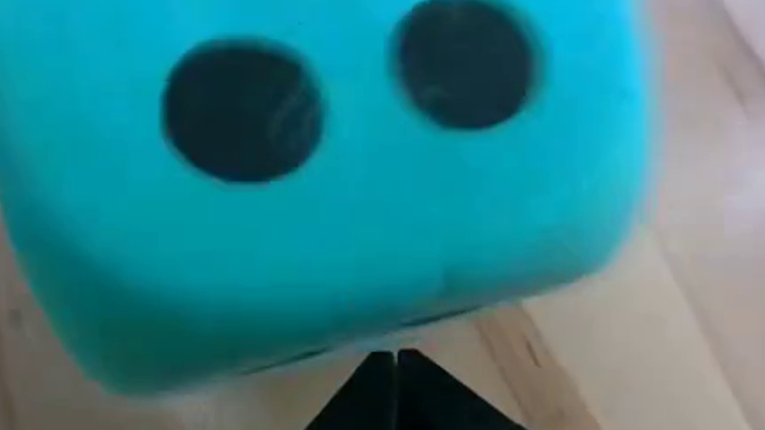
Q1. Please tell me if, in the camera image, the end effector must shift up or down to be aimed at the teal die.
A1. up

Q2. What's the lateral misalignment of the teal die relative to the jaws (centimetres)?
A2. 1.4 left

